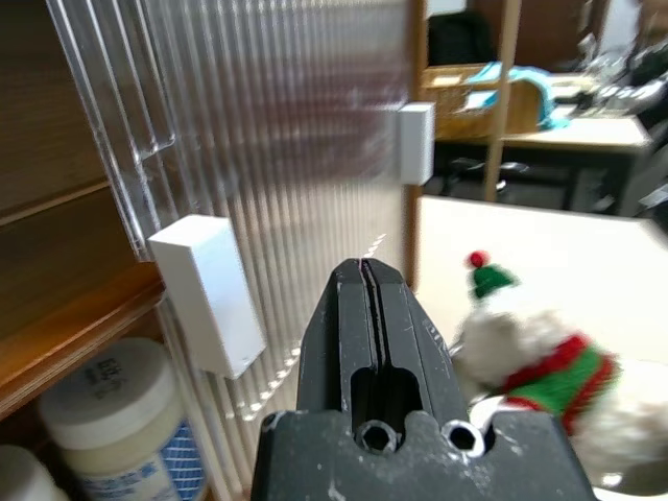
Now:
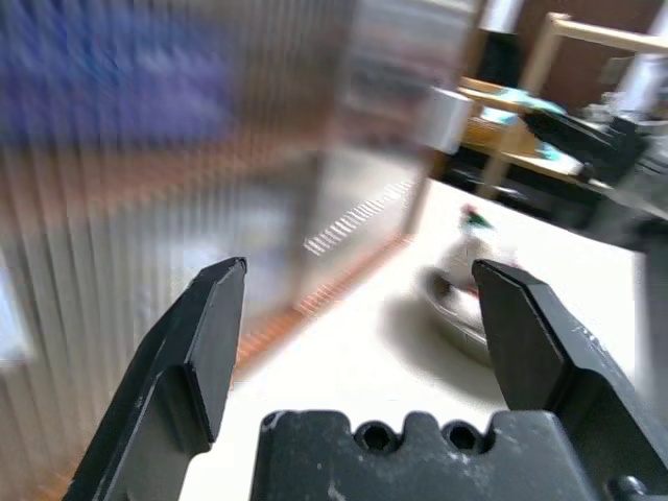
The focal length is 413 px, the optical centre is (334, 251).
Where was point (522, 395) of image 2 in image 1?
on the gripper
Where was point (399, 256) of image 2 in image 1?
hidden
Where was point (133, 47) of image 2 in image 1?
out of view
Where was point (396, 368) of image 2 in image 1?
out of view
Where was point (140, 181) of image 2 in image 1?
out of view
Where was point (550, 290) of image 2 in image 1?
on the gripper
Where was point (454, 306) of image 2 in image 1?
hidden
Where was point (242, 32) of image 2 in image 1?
out of view
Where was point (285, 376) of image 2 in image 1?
out of view
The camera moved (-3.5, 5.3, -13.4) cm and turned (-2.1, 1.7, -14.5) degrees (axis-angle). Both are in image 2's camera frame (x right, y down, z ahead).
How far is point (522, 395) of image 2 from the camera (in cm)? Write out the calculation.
Match in image 1: it moves with the camera, so can't triangulate
Estimated depth ≈ 8.5 cm
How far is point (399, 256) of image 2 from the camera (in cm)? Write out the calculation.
Match in image 1: hidden, so can't triangulate
Estimated depth ≈ 51.2 cm
